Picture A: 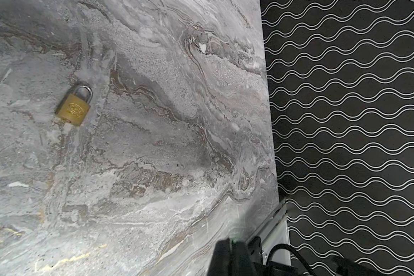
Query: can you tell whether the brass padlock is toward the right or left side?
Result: Left.
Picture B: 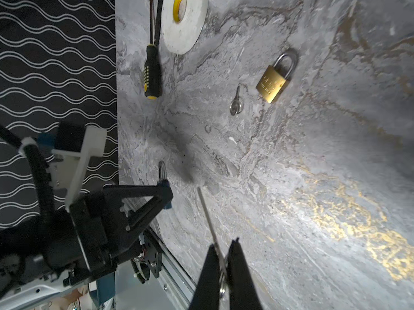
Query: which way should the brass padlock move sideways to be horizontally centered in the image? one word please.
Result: Left.
